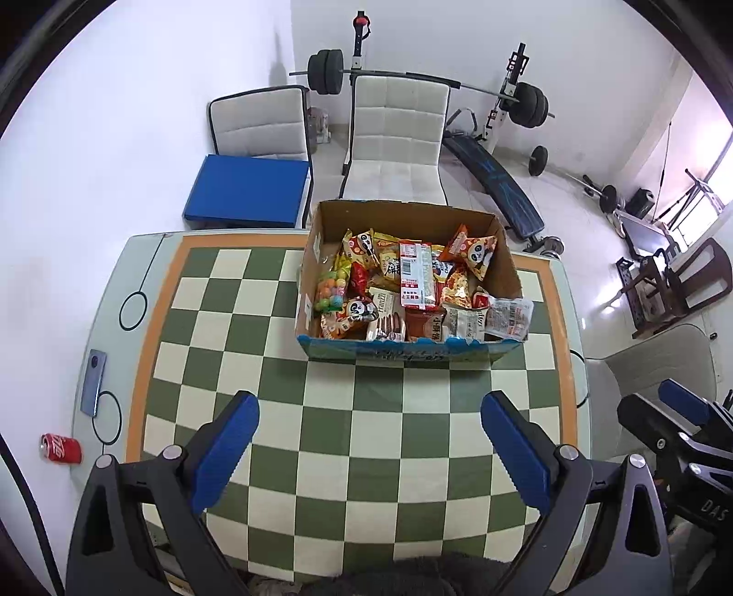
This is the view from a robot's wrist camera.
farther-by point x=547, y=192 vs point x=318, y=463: 155.8 cm
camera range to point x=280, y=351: 46.9 cm
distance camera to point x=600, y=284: 155.4 cm
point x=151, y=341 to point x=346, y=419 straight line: 42.4 cm
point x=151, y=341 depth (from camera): 46.9 cm
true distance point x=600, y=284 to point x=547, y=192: 94.3 cm
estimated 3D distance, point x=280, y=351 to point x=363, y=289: 17.7 cm
